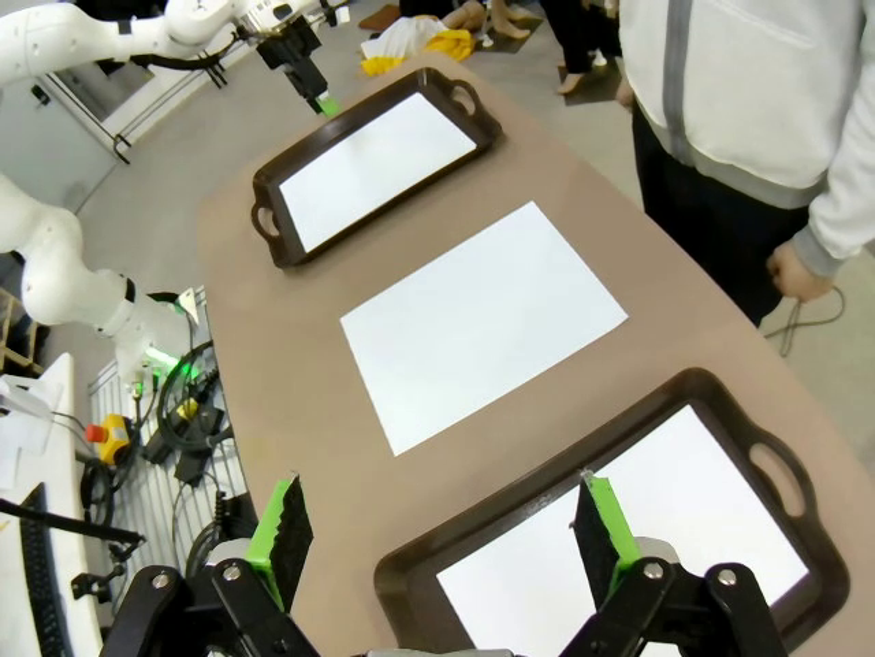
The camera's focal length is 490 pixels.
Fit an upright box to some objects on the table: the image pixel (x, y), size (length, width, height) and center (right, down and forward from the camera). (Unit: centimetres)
- brown serving tray: [409, 590], [42.6, 29.4, 2.5], [16.8, 23.3, 37.5] cm

